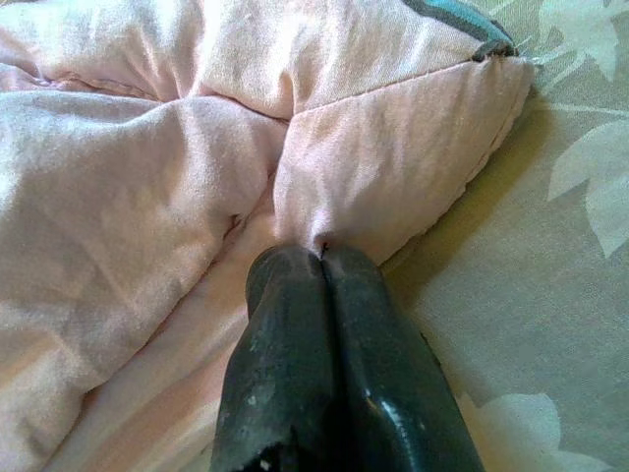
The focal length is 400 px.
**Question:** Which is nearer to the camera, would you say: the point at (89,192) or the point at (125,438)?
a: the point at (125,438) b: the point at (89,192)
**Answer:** b

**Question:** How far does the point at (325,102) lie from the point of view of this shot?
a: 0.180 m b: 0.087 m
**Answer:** b

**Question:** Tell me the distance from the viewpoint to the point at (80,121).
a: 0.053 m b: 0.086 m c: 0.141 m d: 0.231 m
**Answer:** b

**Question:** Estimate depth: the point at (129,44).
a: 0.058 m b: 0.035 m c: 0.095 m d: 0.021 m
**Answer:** c

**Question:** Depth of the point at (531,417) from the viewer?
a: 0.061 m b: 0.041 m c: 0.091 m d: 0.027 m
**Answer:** c

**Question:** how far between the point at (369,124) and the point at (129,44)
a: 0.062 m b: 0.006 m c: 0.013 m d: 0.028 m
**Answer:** a

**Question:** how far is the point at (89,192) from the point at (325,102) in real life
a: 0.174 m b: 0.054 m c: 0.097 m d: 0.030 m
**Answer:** b

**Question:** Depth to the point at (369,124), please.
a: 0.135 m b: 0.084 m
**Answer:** b

